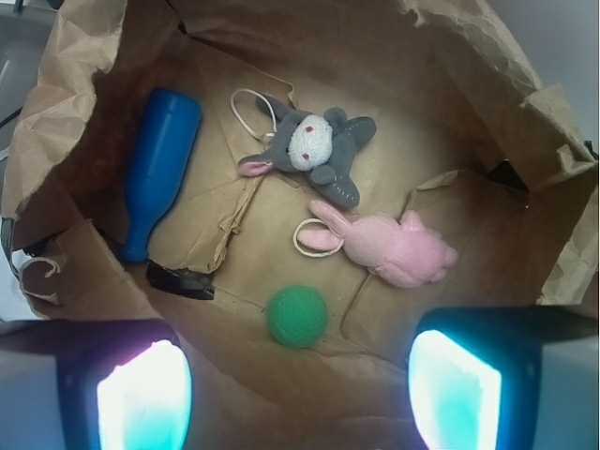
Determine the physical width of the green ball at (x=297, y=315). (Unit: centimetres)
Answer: 4.0 centimetres
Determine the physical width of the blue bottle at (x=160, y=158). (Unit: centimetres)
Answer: 3.4 centimetres
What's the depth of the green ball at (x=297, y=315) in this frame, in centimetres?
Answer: 19.6 centimetres
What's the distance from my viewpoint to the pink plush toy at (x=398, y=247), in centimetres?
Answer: 18.7 centimetres
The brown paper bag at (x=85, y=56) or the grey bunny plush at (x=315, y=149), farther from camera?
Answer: the grey bunny plush
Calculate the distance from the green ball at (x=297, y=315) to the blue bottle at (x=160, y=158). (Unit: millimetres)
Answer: 132 millimetres
